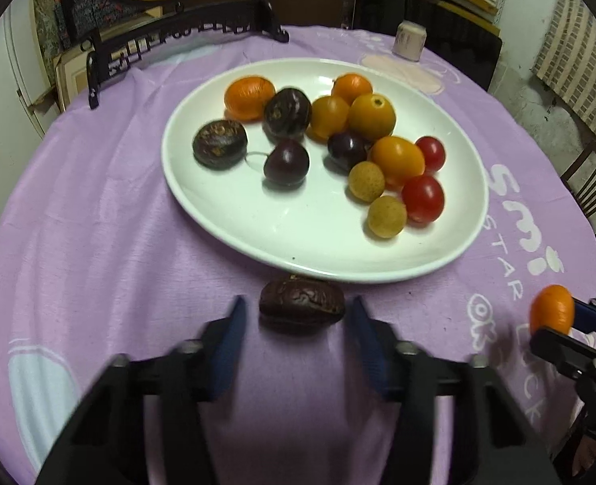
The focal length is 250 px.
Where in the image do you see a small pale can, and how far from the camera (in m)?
(408,39), 0.344 m

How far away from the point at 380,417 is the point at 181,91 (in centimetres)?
37.2

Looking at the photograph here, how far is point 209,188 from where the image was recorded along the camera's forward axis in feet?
0.49

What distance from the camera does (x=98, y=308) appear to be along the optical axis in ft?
0.36

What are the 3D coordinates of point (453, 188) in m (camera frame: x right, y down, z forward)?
(0.126, -0.043, 0.168)

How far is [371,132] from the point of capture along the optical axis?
0.15m

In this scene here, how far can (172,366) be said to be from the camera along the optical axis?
0.07 m

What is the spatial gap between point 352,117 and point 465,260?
132 mm

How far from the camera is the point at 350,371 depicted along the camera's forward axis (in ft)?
0.37

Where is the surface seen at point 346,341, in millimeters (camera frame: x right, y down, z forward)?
(26, 52, 121)

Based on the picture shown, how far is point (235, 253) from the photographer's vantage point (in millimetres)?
142

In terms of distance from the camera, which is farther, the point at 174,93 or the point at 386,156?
the point at 174,93

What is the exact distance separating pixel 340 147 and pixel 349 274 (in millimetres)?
95

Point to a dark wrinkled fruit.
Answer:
(302, 305)

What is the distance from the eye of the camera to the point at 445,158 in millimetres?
169

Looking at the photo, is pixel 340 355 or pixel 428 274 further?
pixel 428 274

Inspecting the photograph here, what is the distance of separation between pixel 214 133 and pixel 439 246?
0.16m

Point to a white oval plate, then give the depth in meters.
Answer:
(257, 231), 0.138 meters

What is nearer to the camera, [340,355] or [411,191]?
[340,355]

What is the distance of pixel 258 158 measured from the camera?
0.17 meters
